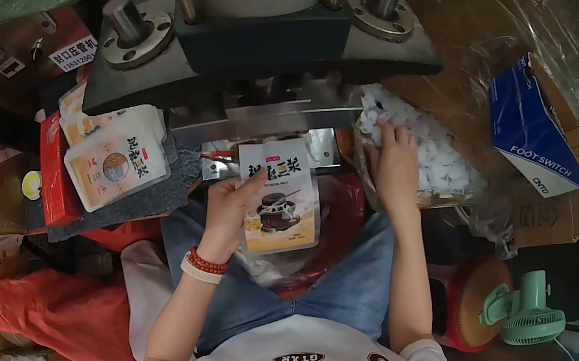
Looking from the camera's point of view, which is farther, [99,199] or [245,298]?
[245,298]

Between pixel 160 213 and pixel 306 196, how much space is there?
23.3cm

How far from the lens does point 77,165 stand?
36.6 centimetres

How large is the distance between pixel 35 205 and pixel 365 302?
732mm

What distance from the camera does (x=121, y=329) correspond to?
65.1 cm

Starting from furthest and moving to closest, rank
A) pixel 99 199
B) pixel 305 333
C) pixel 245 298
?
pixel 245 298 → pixel 99 199 → pixel 305 333

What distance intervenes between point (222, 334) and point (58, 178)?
0.439m

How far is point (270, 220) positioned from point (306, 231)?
5.4 cm

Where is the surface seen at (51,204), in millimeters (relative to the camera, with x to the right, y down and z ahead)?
(-407, 27, 325)

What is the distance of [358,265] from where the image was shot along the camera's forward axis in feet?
1.820

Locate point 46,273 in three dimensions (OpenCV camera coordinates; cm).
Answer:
(-53.9, 19.6, 38.3)

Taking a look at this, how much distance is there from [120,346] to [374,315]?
77.6cm

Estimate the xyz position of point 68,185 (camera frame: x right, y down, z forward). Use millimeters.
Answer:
(-390, -5, 356)

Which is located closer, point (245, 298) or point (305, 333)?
point (305, 333)

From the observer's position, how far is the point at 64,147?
1.182 ft

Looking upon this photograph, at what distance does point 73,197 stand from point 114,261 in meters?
0.818

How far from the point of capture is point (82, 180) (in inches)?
14.48

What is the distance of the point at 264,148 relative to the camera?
375 mm

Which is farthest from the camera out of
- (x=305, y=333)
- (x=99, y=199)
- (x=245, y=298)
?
(x=245, y=298)

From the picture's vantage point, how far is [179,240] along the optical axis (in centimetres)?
53.6

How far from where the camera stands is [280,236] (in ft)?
1.174

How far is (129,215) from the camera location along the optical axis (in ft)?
1.248
